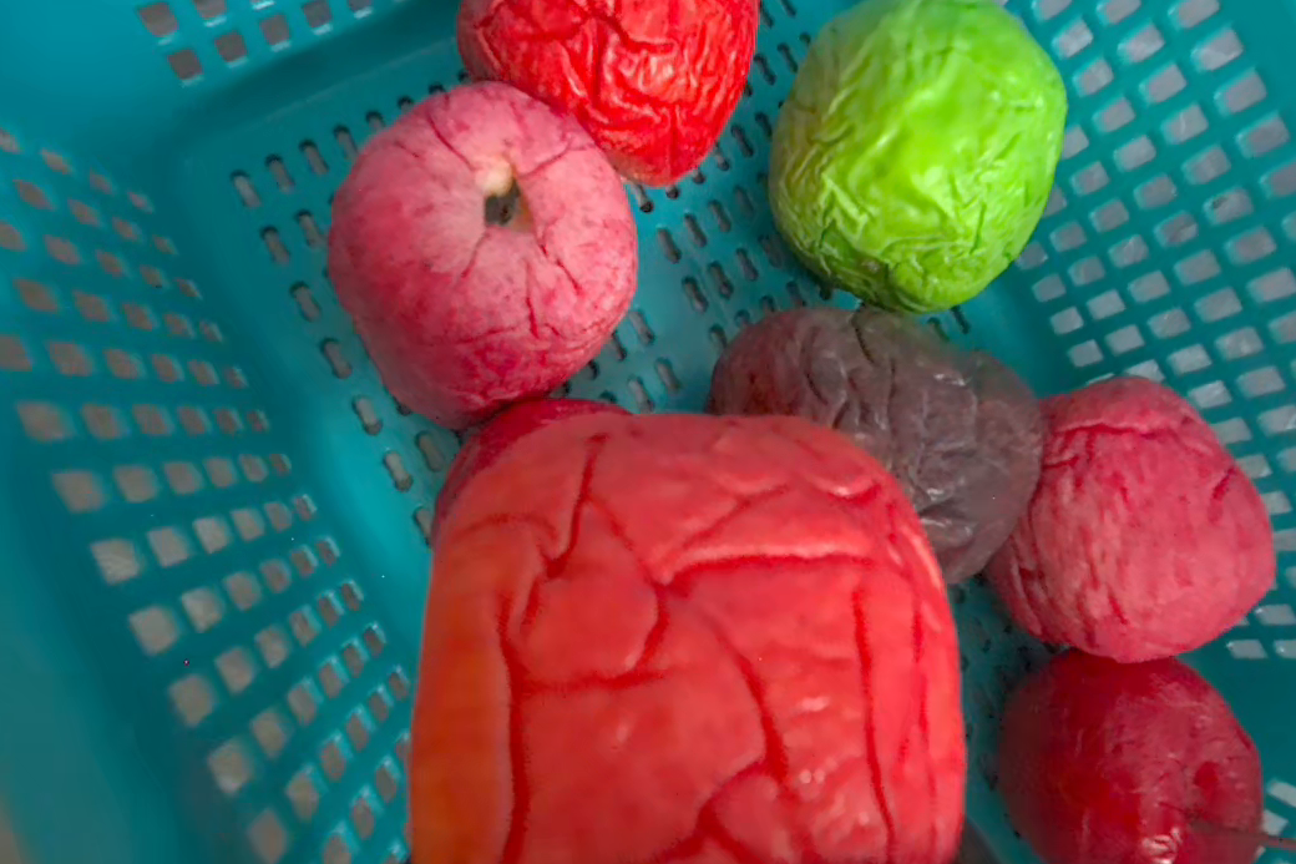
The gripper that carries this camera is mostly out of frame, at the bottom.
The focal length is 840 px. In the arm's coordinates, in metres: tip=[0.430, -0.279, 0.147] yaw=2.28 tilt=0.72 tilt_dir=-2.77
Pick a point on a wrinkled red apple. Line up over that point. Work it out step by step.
Wrinkled red apple: pixel (687, 726)
Spot straight below the gripper: (708, 845)
Gap right in the image ≈ -0.010 m
Gap up in the image ≈ 0.018 m
Image right, in the arm's axes = (cos(yaw), sin(yaw)) = (cos(2.28), sin(2.28)) = (-0.651, 0.759)
Image up, in the arm's axes = (-sin(yaw), cos(yaw)) = (-0.759, -0.651)
Move = gap right × image right + gap up × image up = -0.010 × (-0.651, 0.759) + 0.018 × (-0.759, -0.651) = (-0.007, -0.019) m
Goal = tip + move = (0.430, -0.279) + (-0.007, -0.019) = (0.423, -0.298) m
Length of the move = √((-0.007)² + (-0.019)²) = 0.02025 m
Lined up before moving (within 0.02 m)? 0.02025 ≥ 0.02, so no
